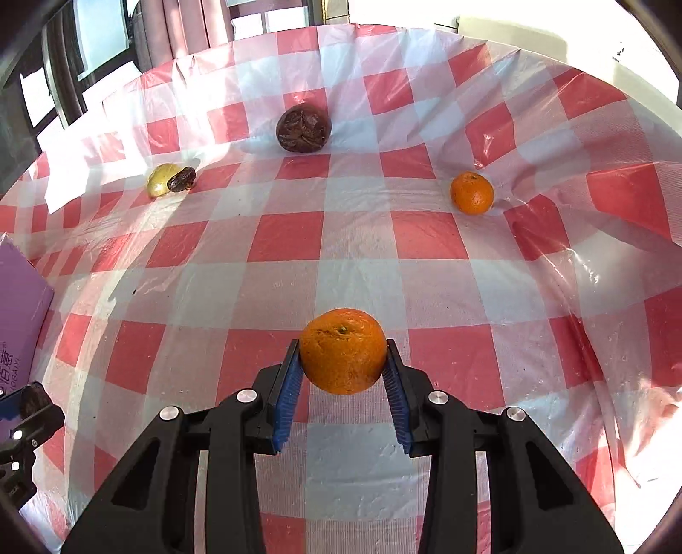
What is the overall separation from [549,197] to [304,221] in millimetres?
207

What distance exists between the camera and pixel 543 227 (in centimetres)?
16.8

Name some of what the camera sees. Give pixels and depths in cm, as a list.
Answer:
- larger passion fruit (304, 128): 25.0 cm
- checked tablecloth (350, 252): 19.2 cm
- small dark fruit (182, 179): 24.3 cm
- yellow fruit (159, 179): 25.7 cm

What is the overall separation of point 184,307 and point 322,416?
127 millimetres

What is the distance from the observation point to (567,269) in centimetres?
14.5

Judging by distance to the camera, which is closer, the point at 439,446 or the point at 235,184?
the point at 439,446

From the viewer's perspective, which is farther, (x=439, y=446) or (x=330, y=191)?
(x=330, y=191)

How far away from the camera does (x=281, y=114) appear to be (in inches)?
11.13

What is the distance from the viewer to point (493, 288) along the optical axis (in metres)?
0.168

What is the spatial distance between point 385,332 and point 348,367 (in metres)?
0.066

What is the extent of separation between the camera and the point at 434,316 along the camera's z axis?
15.8cm

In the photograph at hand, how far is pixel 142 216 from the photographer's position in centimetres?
24.7

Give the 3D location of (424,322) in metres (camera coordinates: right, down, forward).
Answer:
(0.051, 0.024, 0.157)

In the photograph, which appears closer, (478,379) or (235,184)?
(478,379)

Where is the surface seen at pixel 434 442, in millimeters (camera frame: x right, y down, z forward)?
(26, 45, 61)

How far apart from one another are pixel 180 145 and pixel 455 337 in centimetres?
41.0

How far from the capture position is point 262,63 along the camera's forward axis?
0.228 m

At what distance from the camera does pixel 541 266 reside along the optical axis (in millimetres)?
172
